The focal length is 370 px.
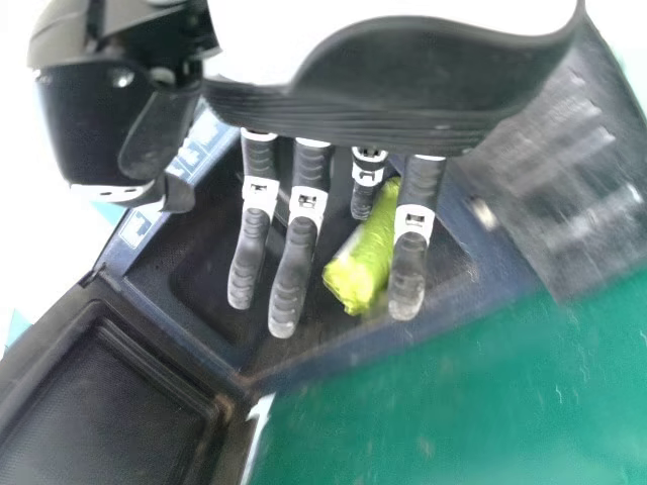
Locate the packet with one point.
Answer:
(366, 253)

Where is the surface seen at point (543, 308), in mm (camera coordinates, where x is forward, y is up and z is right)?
(239, -66, 150)

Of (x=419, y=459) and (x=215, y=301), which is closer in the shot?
(x=419, y=459)

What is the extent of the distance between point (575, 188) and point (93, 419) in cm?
42.5

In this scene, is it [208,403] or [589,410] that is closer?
[589,410]

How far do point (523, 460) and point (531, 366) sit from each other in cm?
6.6

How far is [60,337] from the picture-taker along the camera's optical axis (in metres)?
0.280

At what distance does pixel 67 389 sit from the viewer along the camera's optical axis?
263 millimetres

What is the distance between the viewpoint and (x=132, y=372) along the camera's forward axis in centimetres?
32.8

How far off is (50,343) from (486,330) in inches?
15.24

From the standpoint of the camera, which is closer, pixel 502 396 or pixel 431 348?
pixel 502 396

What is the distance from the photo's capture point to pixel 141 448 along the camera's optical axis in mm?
285

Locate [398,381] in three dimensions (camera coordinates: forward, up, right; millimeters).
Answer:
(297, -141, 53)

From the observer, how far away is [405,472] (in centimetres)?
22.0

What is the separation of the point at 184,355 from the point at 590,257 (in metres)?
0.392

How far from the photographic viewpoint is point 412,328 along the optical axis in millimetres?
301

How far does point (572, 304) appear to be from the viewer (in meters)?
0.221

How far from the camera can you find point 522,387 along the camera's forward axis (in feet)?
0.686
